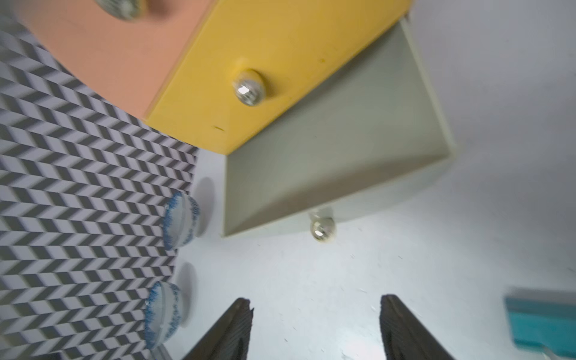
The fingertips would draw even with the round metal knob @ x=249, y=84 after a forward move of 0.085 m.
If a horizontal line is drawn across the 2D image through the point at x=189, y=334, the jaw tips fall above it.
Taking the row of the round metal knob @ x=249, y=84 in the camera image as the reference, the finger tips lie below it.
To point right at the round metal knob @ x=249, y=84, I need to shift 0.036 m left and 0.084 m up.
